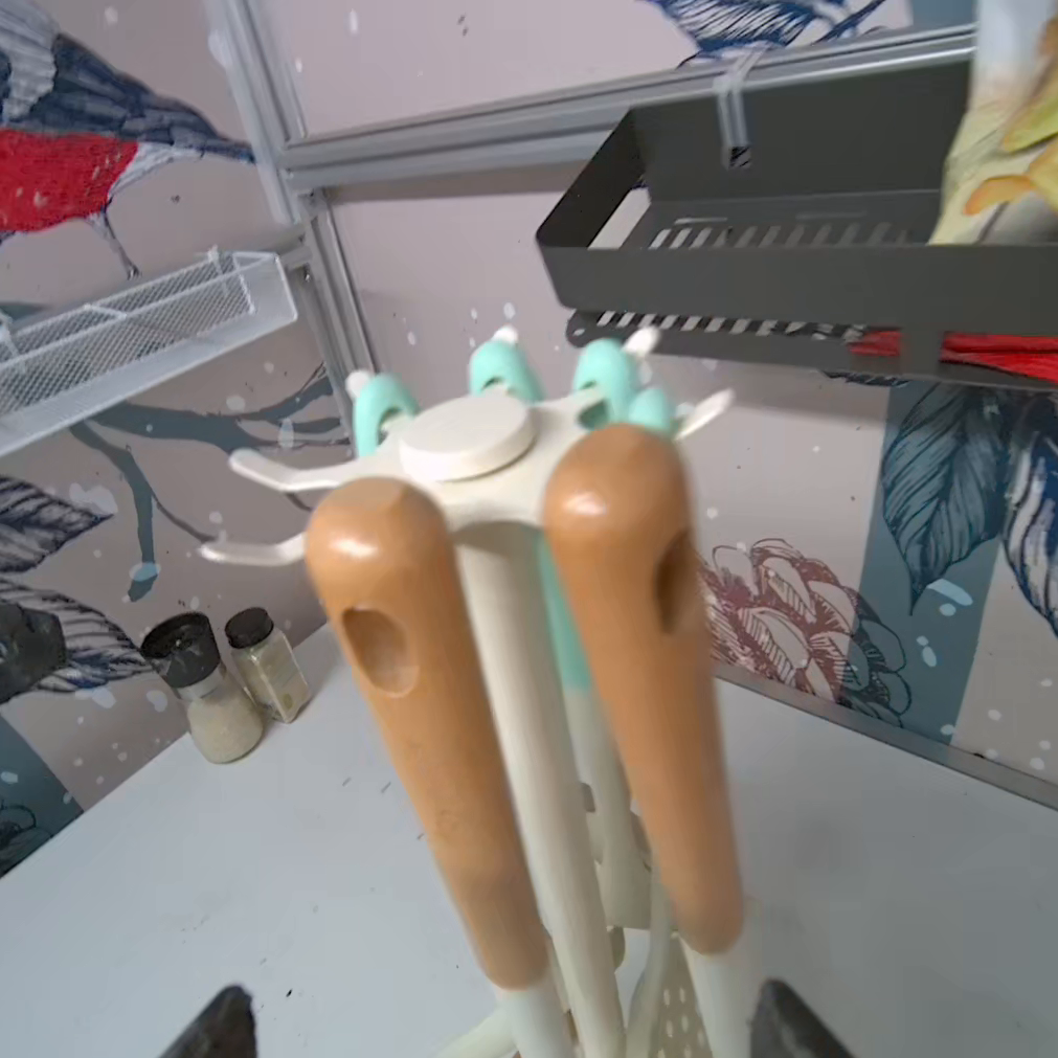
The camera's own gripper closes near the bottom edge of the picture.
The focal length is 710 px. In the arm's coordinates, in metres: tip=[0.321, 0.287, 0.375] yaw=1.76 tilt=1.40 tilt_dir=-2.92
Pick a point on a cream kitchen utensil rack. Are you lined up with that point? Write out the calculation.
Cream kitchen utensil rack: at (464, 447)
Going straight down, the gripper lands: below the image
Gap right in the image ≈ -0.001 m
Gap up in the image ≈ 0.076 m
Image right, in the arm's axes = (cos(yaw), sin(yaw)) = (cos(1.76), sin(1.76)) = (-0.188, 0.982)
Image up, in the arm's axes = (-sin(yaw), cos(yaw)) = (-0.982, -0.188)
Move = gap right · image right + gap up · image up = -0.001 · (-0.188, 0.982) + 0.076 · (-0.982, -0.188) = (-0.074, -0.015) m
Goal = tip + move = (0.321, 0.287) + (-0.074, -0.015) = (0.247, 0.272) m
Distance to move = √((-0.074)² + (-0.015)²) = 0.076 m
Lined up (within 0.02 m)? 0.076 ≥ 0.02, so no
